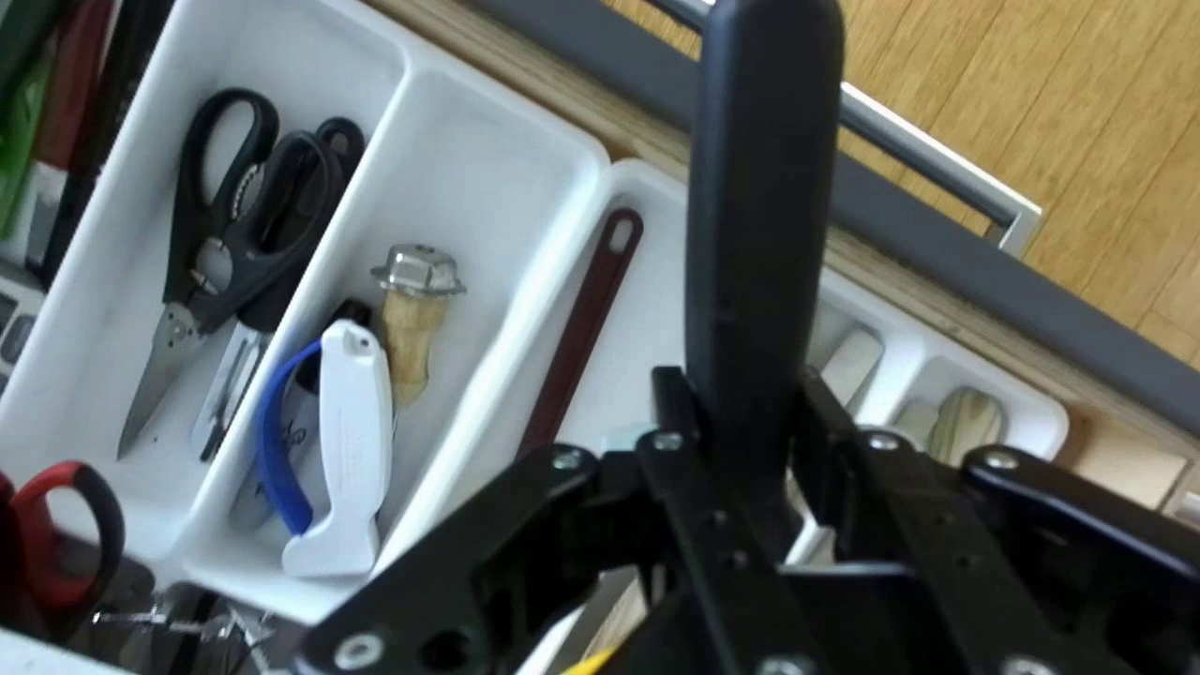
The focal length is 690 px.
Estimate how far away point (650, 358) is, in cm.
37.6
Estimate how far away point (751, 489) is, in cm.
15.9
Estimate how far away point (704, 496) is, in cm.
10.3
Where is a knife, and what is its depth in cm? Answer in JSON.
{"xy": [56, 143], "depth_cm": 32.2}
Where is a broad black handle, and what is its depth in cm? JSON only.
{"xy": [764, 132], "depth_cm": 12.7}
